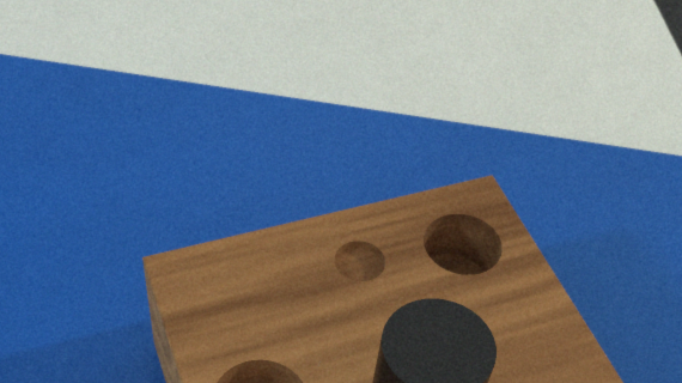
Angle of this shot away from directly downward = 43 degrees
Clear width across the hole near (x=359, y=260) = 1.6 cm
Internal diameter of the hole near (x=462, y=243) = 2.5 cm
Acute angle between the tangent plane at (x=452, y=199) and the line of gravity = 90 degrees
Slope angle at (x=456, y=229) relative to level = 90 degrees
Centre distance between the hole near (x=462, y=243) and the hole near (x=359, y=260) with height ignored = 3.4 cm
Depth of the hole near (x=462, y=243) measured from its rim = 2.1 cm
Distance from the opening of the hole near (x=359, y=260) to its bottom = 0.4 cm
